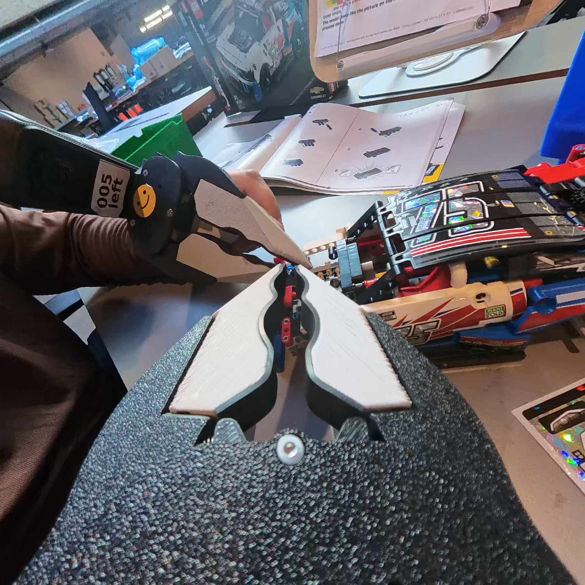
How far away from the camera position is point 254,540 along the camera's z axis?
4.0 cm

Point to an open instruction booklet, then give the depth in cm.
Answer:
(348, 148), 37.2 cm

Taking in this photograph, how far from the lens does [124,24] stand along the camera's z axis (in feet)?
15.019

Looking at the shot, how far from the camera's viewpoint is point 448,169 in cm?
27.5

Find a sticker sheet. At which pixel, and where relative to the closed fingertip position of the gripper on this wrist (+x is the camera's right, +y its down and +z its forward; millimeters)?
(557, 421), offset (142, 83, -22)

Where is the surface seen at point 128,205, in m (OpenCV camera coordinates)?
(-0.135, -0.071, 0.202)

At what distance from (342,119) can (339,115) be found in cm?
1.1

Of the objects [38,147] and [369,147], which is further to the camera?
[369,147]

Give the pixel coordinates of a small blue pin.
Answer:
(289, 269)

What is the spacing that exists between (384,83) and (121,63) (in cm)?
684.4

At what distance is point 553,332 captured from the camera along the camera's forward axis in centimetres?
15.4

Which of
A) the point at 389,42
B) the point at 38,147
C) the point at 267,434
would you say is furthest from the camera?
the point at 389,42

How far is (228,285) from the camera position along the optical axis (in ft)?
1.003

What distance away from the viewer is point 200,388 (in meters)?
0.068

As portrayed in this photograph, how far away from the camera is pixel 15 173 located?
123mm

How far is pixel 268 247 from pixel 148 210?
11.1cm

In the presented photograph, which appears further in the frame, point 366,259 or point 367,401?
point 366,259

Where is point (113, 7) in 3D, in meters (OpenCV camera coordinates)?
(-3.256, -5.190, 4.464)

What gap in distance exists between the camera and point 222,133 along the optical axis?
732 mm

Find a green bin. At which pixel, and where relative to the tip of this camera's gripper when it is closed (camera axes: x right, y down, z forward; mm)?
[155,139], offset (-299, -320, 383)

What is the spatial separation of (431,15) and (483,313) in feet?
1.372
